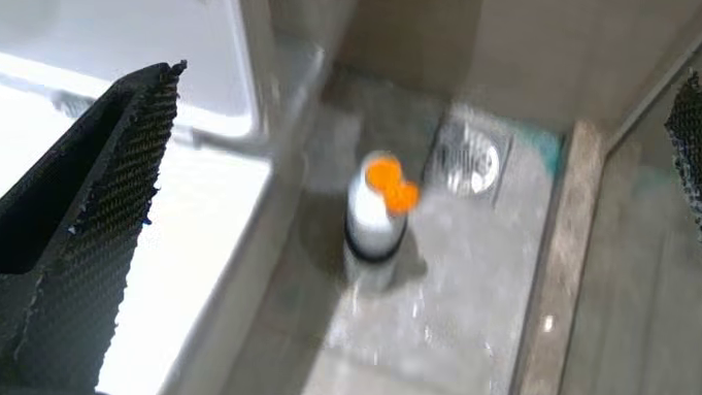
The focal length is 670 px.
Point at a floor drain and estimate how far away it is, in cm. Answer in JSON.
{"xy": [469, 153], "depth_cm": 87.8}
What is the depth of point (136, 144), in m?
0.10
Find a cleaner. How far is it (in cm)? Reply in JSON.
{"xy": [382, 194], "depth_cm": 57.1}
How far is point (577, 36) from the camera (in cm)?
69.8
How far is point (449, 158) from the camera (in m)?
0.87
